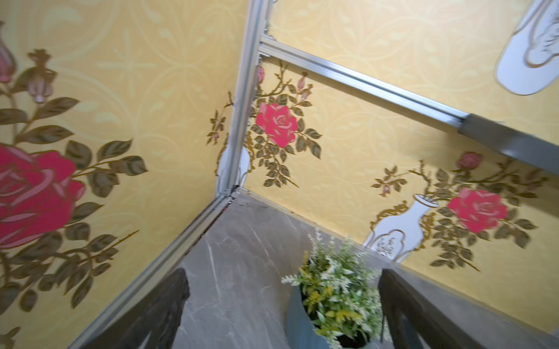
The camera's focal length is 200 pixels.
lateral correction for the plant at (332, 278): Right.
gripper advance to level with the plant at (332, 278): 109 millimeters.
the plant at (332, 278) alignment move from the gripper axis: Right by 69 millimeters, down by 152 millimeters.
